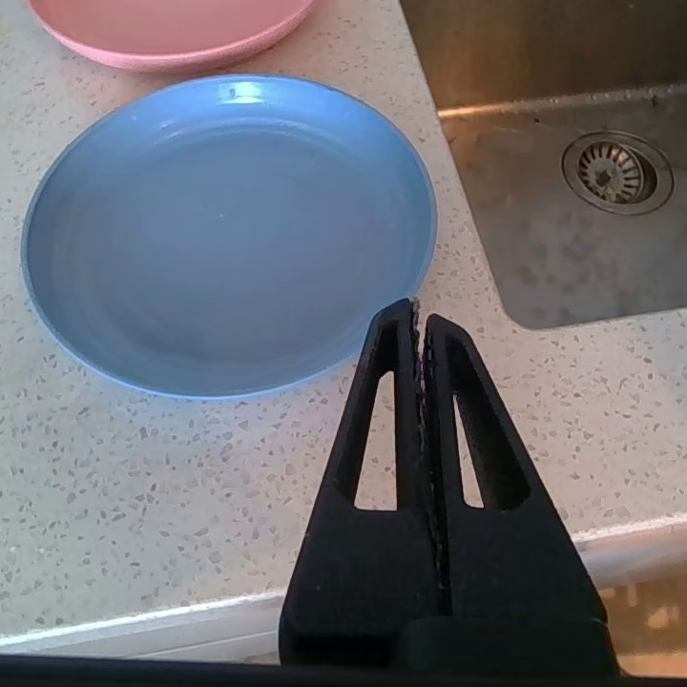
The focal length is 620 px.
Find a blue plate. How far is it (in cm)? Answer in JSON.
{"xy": [231, 218], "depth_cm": 32.4}
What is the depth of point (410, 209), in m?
0.311
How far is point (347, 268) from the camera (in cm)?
31.0
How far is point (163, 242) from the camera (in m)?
0.314
